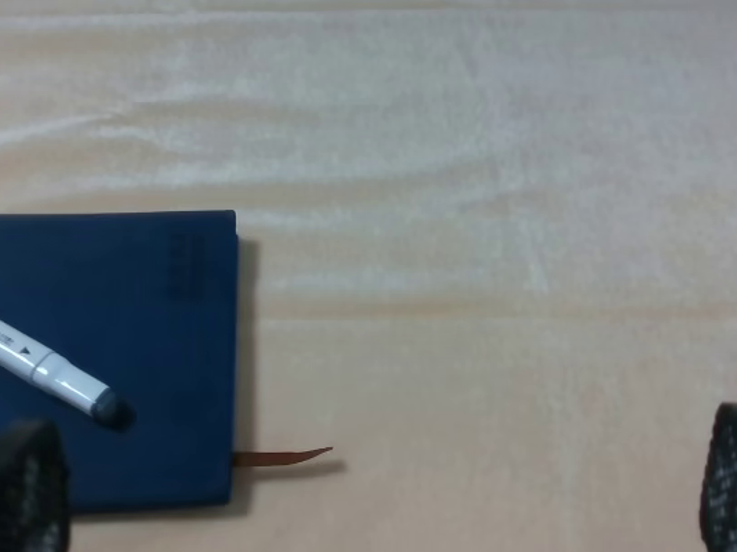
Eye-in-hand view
How far back from the lens is the surface at (x=155, y=199)?
1) 12.9 cm 2) 46.8 cm 3) 24.6 cm
Answer:
2
the depth at the surface at (x=555, y=91)?
1) 13.3 cm 2) 110.7 cm 3) 54.7 cm 4) 27.0 cm
Answer:
3
depth from camera for the surface at (x=509, y=475)
1) 63.3 cm 2) 38.1 cm 3) 23.0 cm 4) 13.8 cm
Answer:
2
is the surface at (x=232, y=462) further away than 78 cm from cam
1) Yes 2) No
Answer:
2
Distance from camera to the surface at (x=119, y=178): does it exceed 100 cm?
1) Yes 2) No
Answer:
2
